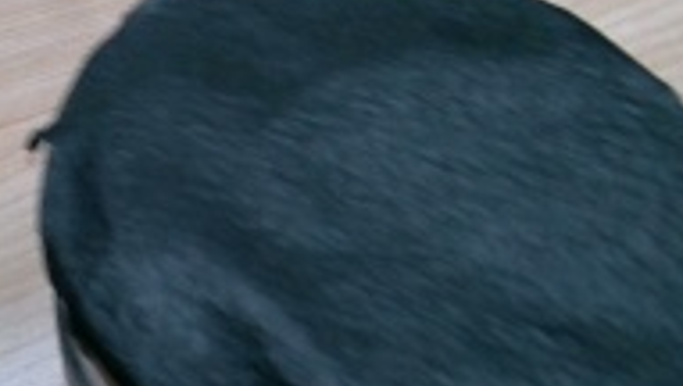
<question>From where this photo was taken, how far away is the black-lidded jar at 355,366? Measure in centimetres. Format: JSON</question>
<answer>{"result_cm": 5.2}</answer>
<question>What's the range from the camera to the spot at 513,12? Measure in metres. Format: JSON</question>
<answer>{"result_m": 0.077}</answer>
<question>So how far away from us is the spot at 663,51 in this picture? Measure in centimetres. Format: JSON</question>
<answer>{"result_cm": 24.4}</answer>
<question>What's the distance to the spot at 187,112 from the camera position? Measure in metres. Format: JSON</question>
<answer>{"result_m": 0.064}</answer>
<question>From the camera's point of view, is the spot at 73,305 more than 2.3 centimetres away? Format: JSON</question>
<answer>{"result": true}</answer>
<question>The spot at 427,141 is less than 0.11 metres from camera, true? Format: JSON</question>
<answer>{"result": true}</answer>
